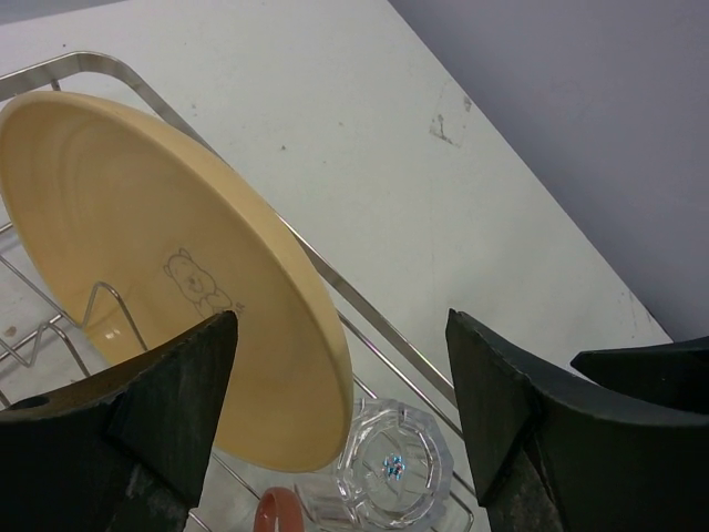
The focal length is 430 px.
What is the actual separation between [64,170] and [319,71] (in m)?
0.33

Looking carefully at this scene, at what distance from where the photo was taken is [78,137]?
16.5 centimetres

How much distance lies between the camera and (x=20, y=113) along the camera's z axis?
0.16m

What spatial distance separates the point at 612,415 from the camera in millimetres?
62

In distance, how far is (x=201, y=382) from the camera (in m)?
0.12

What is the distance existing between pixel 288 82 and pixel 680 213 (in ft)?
1.60

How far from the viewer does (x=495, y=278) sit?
0.46 m

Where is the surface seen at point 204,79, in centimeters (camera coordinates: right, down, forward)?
(-14.1, -17.1, 38.6)

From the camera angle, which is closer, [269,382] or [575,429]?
[575,429]

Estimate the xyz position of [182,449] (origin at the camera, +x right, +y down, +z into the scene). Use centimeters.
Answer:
(-4.4, 4.4, 10.5)

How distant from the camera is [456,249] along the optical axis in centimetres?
44.9

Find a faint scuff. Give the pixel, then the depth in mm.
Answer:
(439, 126), 511 mm

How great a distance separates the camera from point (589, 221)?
59.5 centimetres

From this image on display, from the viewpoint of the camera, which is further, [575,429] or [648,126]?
[648,126]

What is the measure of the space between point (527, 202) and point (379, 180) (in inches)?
8.42

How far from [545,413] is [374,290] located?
0.31 meters

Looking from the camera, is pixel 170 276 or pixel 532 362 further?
pixel 170 276

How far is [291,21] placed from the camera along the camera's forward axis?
46.5cm
